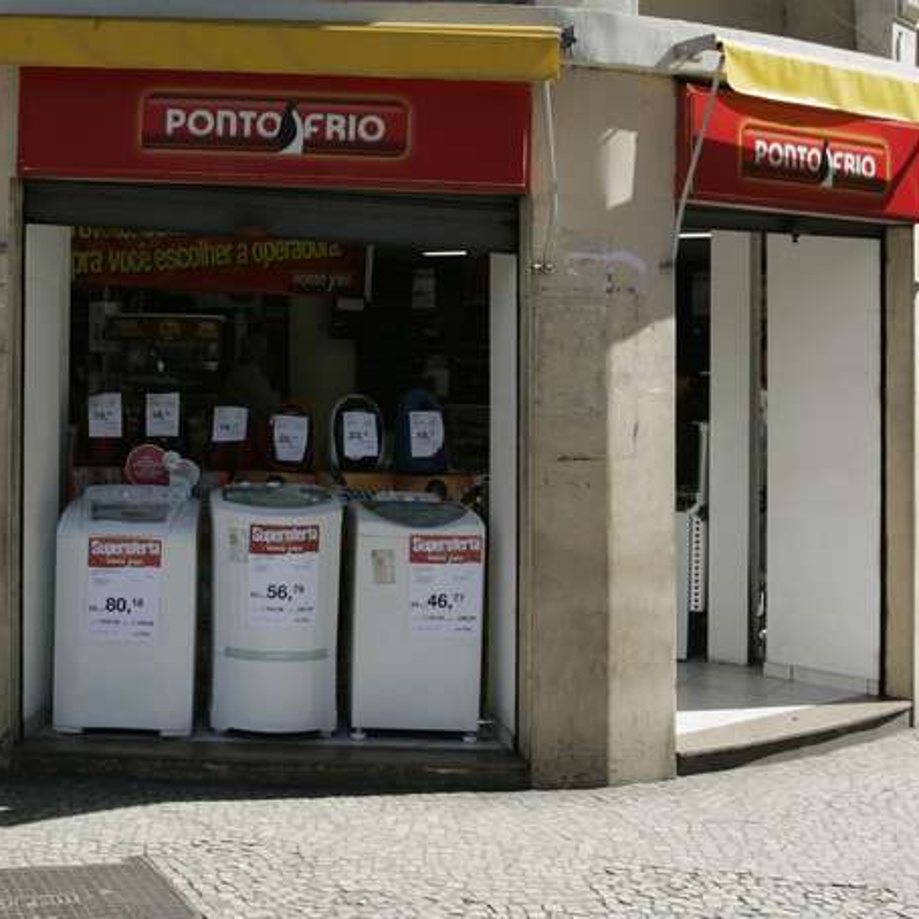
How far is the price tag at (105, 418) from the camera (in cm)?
909.4
